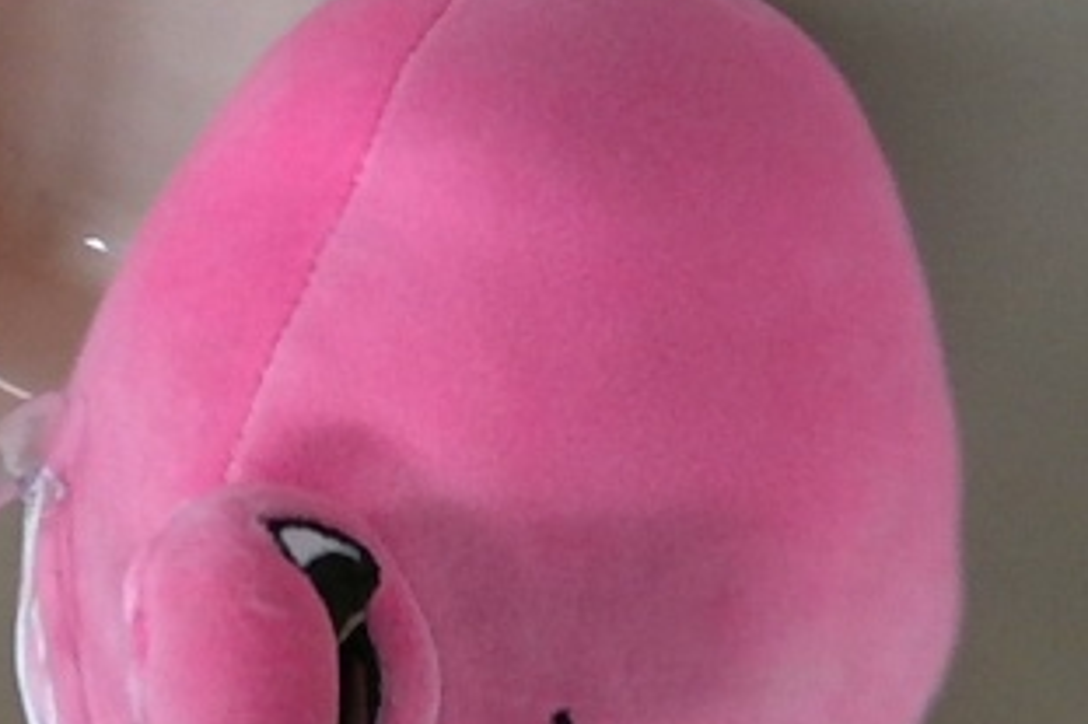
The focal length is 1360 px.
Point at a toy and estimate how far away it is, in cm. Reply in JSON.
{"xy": [523, 302], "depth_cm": 17.6}
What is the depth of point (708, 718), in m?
0.170
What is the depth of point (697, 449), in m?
0.170
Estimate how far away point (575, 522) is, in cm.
16.4
